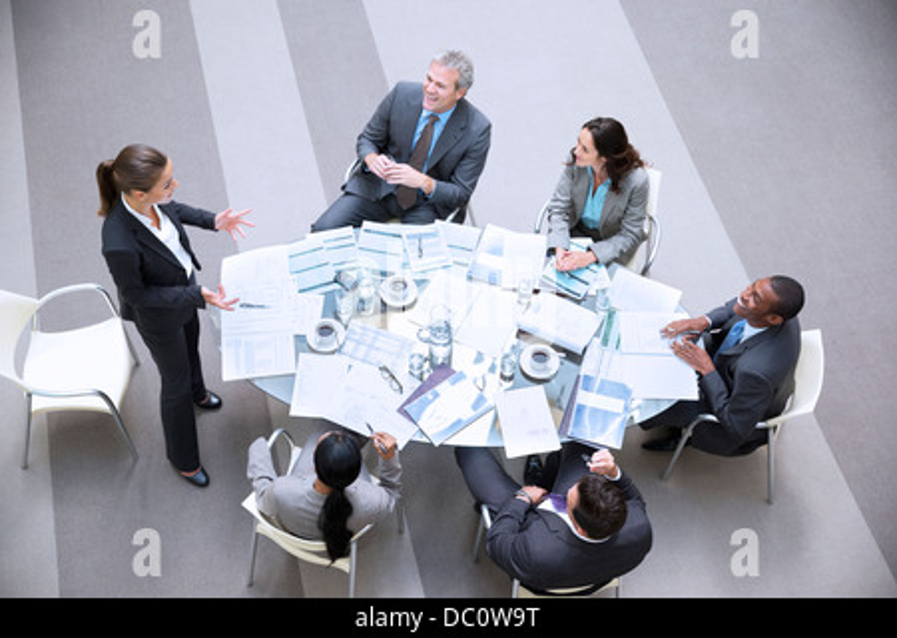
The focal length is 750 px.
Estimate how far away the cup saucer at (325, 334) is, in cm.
323.2
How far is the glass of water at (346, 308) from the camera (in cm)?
332.8
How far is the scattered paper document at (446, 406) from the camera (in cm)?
312.3
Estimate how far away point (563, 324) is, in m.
3.38
